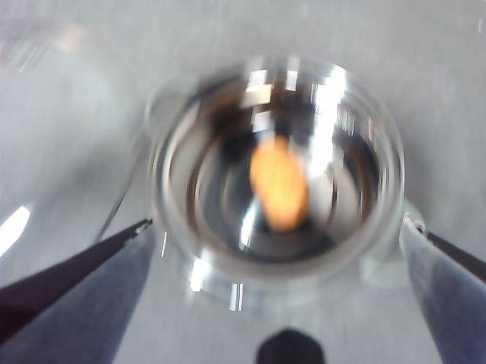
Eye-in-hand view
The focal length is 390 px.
Q: Tell the distance of the fingers tips to the potato near <278, 183>. No need to be exact.
A: The gap from the gripper tips to the potato near <278, 183> is around 12 in.
Q: How far apart are the jaw tips and the pot near <383, 164>? No need to be exact.
A: Measured at the fingertips, my distance to the pot near <383, 164> is 10 in.
